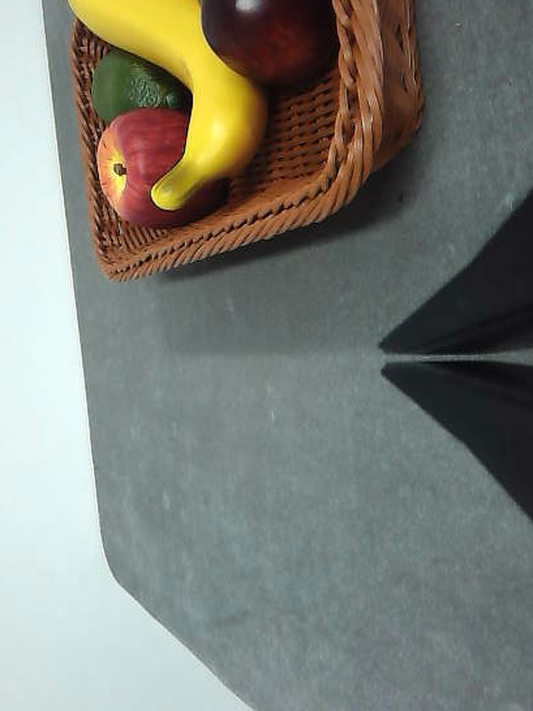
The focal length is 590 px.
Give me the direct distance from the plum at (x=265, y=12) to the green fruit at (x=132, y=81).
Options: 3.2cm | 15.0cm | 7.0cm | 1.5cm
15.0cm
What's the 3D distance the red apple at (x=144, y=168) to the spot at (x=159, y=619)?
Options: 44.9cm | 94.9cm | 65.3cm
44.9cm
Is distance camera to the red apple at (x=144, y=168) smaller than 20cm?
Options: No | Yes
No
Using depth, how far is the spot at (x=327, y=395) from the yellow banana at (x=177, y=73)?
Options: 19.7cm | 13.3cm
19.7cm
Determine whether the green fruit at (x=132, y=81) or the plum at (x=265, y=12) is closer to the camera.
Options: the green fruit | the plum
the plum
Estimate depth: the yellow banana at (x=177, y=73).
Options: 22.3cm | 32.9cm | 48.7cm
32.9cm
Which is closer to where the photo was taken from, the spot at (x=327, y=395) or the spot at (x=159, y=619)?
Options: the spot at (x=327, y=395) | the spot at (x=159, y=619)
the spot at (x=327, y=395)
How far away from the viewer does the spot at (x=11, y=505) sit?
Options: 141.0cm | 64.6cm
64.6cm
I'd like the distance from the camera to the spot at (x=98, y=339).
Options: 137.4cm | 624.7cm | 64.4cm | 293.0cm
64.4cm
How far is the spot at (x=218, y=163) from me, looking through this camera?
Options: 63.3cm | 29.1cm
29.1cm
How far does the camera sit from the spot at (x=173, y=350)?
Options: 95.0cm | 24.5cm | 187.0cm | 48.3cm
48.3cm
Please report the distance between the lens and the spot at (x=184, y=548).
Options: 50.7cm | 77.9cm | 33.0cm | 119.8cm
50.7cm
